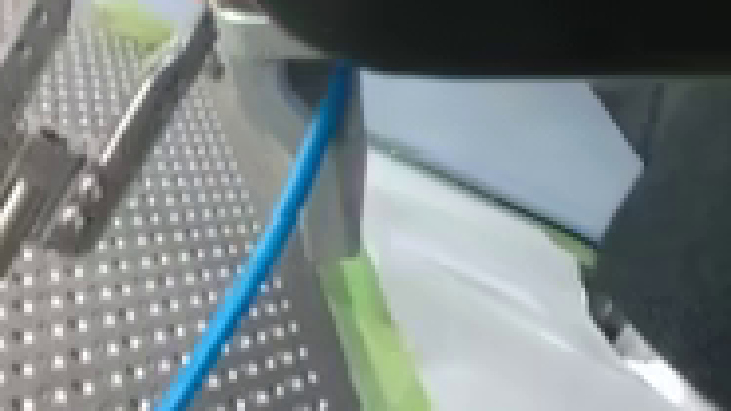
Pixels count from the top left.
Q: Estimate the distance from the camera to the point at x=610, y=349.
A: About 878 millimetres.
Q: the point at x=345, y=397 further from lens than the point at x=104, y=199
(yes/no)
A: Yes.
Q: Given 2000 millimetres, is the point at x=649, y=120 nearer the camera than that? (yes/no)
A: Yes.
Q: What's the camera's distance to the point at x=543, y=120?
A: About 1233 millimetres.
